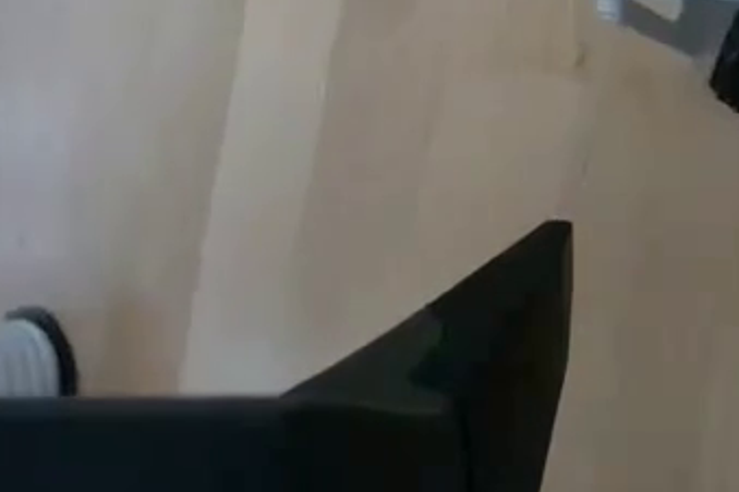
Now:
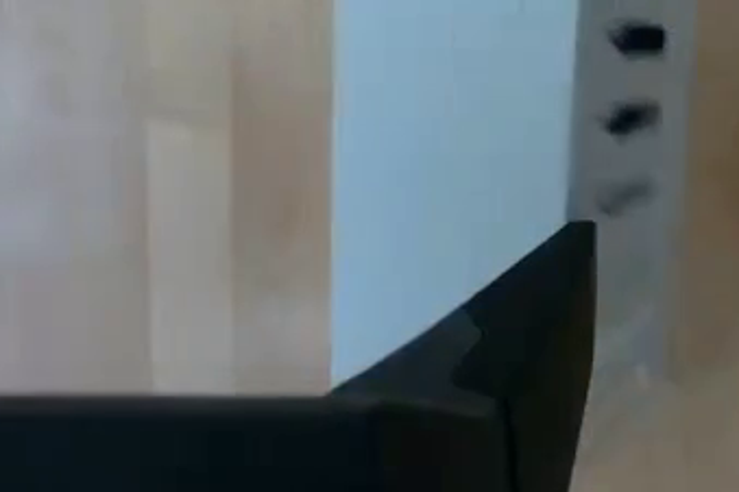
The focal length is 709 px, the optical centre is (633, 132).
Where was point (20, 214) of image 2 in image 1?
[96, 29]
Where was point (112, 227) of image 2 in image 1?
[197, 31]
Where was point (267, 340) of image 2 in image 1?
[356, 136]
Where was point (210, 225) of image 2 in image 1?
[313, 15]
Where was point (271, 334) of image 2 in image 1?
[363, 128]
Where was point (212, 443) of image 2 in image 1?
on the gripper
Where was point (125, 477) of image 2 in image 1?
on the gripper
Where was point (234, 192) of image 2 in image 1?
out of view
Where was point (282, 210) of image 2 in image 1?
out of view
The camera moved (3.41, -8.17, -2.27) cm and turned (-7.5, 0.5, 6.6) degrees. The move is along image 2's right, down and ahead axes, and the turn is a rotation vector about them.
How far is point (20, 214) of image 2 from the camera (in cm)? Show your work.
Same point in image 1: (96, 29)
Lens distortion: too large to triangulate
Depth ≈ 27.8 cm
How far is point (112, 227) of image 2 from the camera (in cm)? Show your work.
Same point in image 1: (197, 31)
Lens distortion: too large to triangulate
Depth ≈ 25.2 cm
